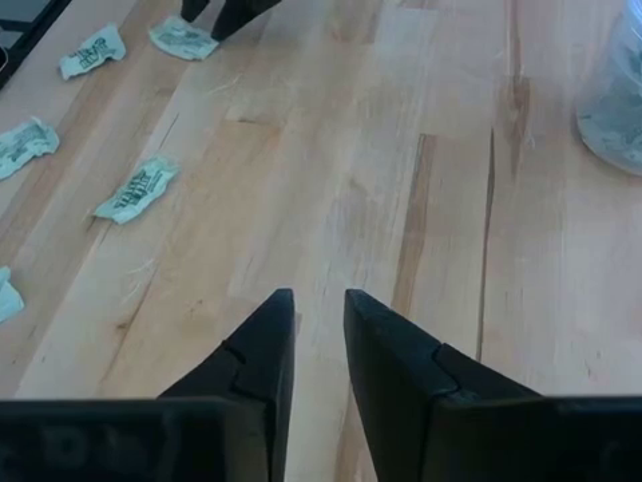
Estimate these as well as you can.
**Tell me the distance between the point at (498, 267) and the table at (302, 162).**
approx 128mm

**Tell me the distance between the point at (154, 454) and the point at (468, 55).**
approx 342mm

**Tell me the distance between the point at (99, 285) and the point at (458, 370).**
approx 222mm

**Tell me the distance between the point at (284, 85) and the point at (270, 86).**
approx 10mm

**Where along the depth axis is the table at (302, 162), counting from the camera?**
275mm.

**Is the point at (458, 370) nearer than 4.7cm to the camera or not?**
no

